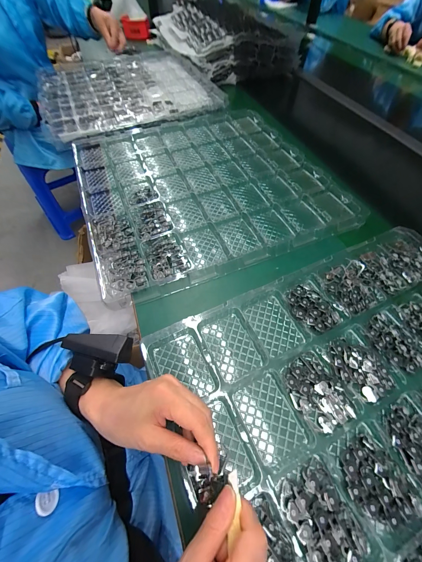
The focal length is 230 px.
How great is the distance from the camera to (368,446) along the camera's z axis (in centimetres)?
25.4

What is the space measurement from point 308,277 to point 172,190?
0.34m

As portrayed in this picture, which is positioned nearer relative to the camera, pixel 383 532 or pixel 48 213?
pixel 383 532

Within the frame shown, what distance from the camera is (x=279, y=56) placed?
0.81 meters

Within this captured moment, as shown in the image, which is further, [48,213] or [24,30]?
[48,213]

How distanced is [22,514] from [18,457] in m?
0.04

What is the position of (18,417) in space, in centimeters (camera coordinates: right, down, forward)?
(-15.6, 11.1, 18.7)

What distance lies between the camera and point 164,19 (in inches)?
33.49

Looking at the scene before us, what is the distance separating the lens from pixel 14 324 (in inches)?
10.53

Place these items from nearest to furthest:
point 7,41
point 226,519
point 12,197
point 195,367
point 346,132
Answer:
point 226,519, point 195,367, point 7,41, point 346,132, point 12,197

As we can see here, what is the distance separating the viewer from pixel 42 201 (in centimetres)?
129.6

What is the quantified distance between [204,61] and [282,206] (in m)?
0.64

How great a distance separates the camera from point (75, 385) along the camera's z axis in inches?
9.62

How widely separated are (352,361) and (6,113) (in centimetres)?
125.6

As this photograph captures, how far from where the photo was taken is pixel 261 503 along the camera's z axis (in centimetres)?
23.9

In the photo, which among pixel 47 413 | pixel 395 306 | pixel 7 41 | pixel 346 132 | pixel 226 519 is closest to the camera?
pixel 226 519

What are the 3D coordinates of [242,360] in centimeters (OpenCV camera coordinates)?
(4.3, 10.9, 31.1)

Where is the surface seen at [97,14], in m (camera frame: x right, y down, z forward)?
(-0.353, -0.834, 0.718)

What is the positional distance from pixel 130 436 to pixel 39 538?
79 mm

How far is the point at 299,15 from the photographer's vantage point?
1518 millimetres

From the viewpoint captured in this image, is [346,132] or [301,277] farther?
[346,132]

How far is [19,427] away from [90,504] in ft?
0.31

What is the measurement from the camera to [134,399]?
218mm
